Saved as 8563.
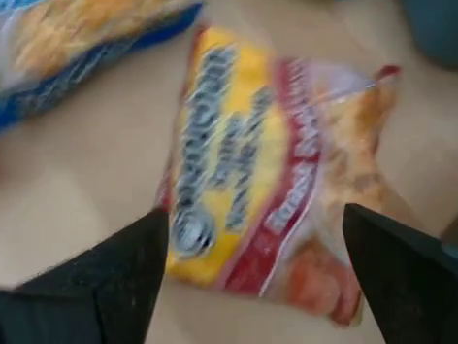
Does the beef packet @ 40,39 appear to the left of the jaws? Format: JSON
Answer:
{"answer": true}
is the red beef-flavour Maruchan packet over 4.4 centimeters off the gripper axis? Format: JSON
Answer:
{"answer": false}
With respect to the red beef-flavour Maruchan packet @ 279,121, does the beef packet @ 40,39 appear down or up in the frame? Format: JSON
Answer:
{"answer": "up"}
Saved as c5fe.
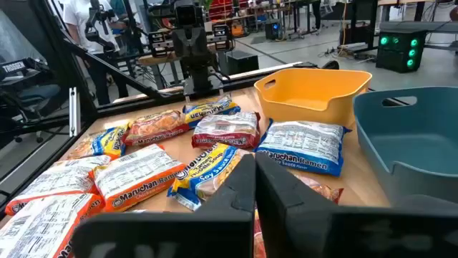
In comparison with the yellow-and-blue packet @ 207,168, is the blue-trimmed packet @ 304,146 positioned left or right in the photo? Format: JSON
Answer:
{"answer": "right"}
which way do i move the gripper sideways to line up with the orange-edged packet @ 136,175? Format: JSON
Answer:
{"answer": "left"}
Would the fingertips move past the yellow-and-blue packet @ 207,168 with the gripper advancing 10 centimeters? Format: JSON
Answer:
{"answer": false}
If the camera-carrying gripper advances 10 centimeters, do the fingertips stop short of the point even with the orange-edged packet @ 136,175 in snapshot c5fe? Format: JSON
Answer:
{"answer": true}
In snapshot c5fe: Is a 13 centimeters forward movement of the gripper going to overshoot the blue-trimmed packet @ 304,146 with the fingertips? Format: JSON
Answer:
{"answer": false}
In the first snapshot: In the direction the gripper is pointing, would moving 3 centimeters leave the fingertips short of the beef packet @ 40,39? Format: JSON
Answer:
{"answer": true}
